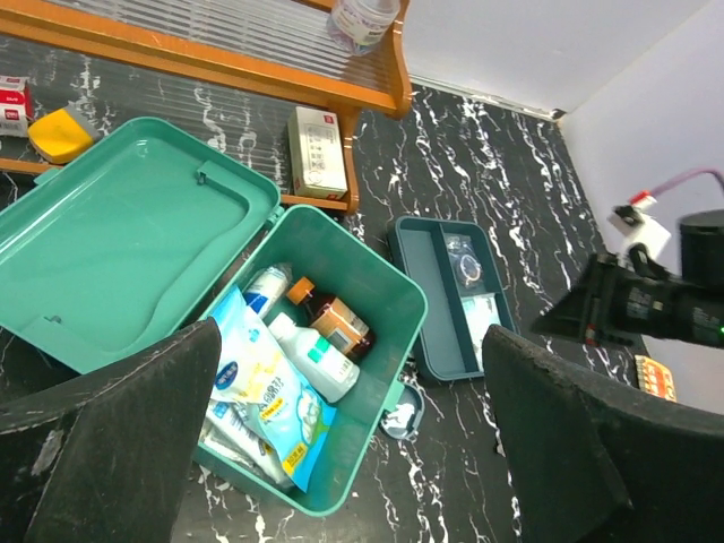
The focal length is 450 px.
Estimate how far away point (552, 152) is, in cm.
87.3
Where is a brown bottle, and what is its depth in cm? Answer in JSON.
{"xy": [333, 319], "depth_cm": 45.1}
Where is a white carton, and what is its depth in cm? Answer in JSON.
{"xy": [315, 141], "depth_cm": 53.9}
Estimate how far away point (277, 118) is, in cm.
58.4
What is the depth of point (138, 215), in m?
0.37
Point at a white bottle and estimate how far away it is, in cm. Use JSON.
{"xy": [330, 372], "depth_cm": 42.5}
